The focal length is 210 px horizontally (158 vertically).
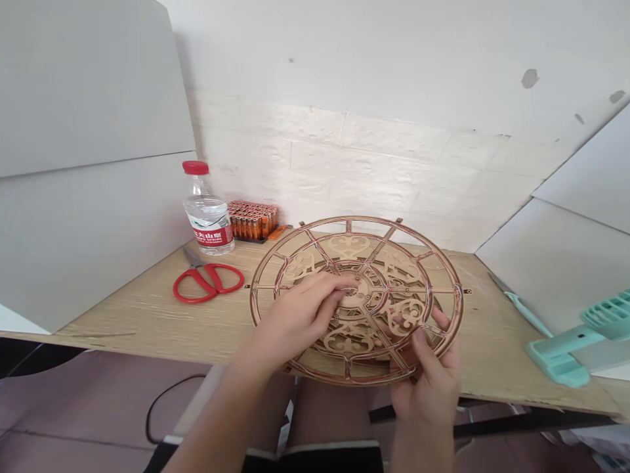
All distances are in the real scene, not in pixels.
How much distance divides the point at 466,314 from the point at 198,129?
2.270 ft

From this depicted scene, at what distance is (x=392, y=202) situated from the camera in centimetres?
48.2

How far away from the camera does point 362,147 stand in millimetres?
410

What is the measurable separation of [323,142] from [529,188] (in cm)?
46.1

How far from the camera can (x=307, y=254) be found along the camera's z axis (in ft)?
0.960

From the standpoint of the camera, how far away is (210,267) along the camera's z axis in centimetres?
40.5

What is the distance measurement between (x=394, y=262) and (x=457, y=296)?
87 millimetres

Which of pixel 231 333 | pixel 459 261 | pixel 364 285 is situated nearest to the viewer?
pixel 364 285

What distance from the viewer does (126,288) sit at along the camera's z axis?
0.358m

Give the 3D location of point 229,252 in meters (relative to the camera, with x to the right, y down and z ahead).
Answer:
(-0.176, 0.045, 0.454)

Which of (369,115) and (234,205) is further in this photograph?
(234,205)

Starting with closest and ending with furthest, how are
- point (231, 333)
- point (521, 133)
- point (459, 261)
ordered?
point (231, 333)
point (521, 133)
point (459, 261)

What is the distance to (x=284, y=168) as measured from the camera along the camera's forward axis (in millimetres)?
467

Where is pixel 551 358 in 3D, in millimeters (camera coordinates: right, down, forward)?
(335, 230, 260)

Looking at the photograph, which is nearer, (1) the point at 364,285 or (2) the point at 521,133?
(1) the point at 364,285

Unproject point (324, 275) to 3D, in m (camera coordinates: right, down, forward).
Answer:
(0.012, 0.058, 0.230)

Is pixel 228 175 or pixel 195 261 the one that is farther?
pixel 228 175

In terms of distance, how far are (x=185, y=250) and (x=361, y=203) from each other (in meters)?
0.404

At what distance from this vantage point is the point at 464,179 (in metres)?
0.415

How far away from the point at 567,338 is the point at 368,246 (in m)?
0.315

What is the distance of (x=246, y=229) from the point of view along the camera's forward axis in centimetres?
47.2

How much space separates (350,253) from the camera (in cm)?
27.5

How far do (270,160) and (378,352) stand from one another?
486 millimetres
